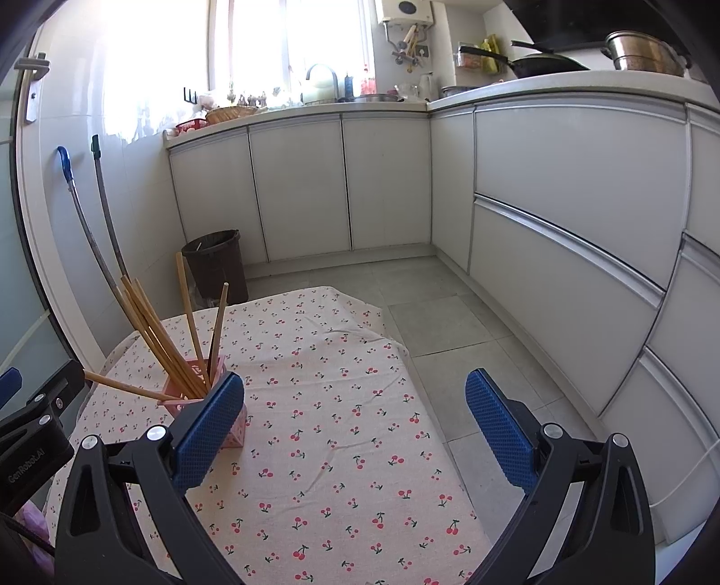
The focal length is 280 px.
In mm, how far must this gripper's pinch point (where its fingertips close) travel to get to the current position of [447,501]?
218

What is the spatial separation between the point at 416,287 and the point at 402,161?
1.859ft

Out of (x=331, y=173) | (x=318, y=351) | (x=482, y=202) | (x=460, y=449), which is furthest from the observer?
(x=331, y=173)

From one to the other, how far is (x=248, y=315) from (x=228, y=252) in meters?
0.542

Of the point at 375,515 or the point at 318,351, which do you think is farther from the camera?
the point at 318,351

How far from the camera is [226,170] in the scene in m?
1.027

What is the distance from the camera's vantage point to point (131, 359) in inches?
17.40

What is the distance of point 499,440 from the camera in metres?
0.079

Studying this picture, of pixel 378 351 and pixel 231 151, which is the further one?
pixel 231 151

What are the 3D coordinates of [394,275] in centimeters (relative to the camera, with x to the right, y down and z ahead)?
(17.7, -10.1, 125.2)

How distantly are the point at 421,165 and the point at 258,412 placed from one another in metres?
1.185

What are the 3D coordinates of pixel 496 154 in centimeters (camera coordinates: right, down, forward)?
(42.2, -42.9, 67.4)

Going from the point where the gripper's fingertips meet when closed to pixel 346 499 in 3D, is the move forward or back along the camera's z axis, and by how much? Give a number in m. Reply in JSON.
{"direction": "forward", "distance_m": 0.106}

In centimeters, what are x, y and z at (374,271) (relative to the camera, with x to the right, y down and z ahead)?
(9.0, -12.1, 129.6)

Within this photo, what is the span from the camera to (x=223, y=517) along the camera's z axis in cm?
20.6

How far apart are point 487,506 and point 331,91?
182.1 centimetres

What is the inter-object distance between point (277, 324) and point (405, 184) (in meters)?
0.950

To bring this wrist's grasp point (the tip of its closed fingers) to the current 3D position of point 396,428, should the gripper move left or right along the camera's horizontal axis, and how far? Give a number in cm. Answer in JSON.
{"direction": "right", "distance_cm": 5.0}

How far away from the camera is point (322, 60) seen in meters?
1.267

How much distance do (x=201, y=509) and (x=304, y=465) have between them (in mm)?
142

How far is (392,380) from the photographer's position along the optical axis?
38.7 centimetres

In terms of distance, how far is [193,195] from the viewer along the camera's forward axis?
1049 mm

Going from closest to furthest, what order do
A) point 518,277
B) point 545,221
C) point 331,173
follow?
point 545,221
point 518,277
point 331,173

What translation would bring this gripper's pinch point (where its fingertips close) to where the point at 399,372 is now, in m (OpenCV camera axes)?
(0.065, 0.076, 0.271)

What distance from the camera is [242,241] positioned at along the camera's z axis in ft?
3.950

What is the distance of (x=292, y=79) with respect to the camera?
131.9cm

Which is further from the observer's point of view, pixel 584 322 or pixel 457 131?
pixel 457 131
